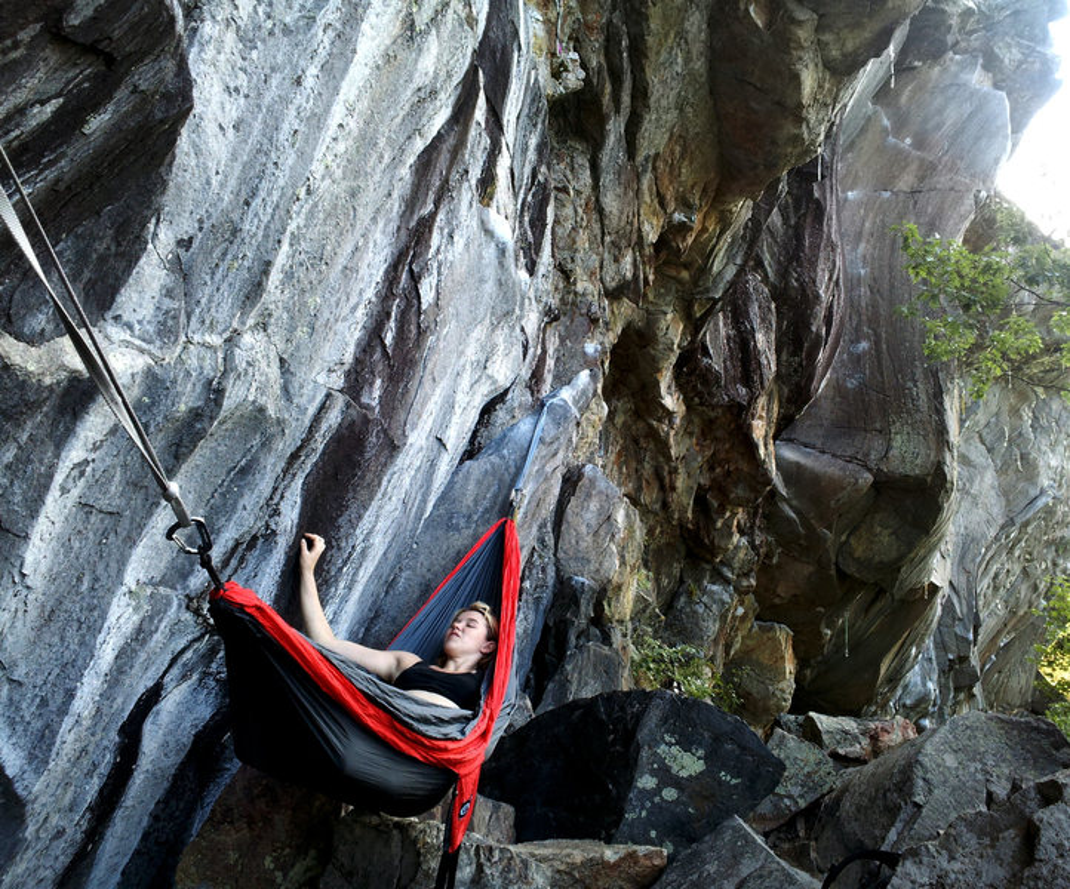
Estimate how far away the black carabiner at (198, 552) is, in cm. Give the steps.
Edge pixels: (169, 527), (223, 585)
Actual size ≈ 23.1 cm
Size in the image = sqrt((223 - 169)^2 + (585 - 527)^2) = 79 px
Focal length ≈ 810 px
Depth = focal length * actual size / size in the image = 810 * 23.1 / 79 = 236.8 cm
